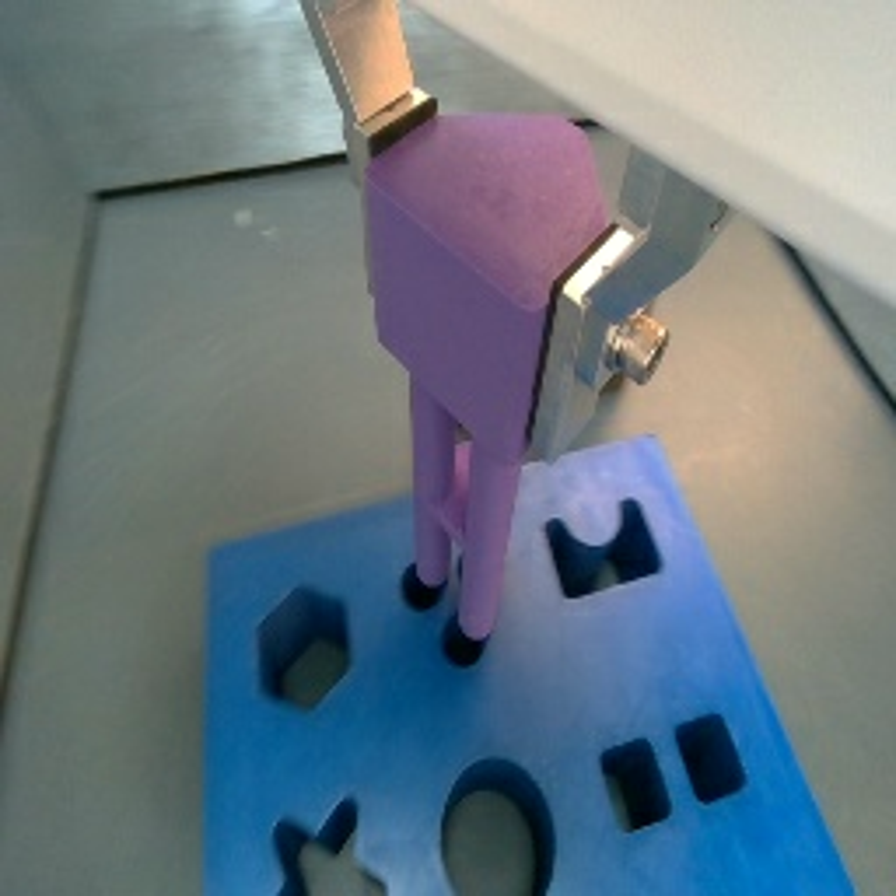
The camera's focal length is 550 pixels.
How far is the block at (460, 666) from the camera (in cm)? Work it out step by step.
Physical size ≈ 23.3 cm
Edges: (208, 666), (754, 666)
Size in the image = 754 − 208 = 546 px
Distance from the camera = focal length × physical size ÷ size in the image = 550 × 23.3 ÷ 546 = 23.5 cm
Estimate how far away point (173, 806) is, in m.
0.253
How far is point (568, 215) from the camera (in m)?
0.140
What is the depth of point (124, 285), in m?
0.407
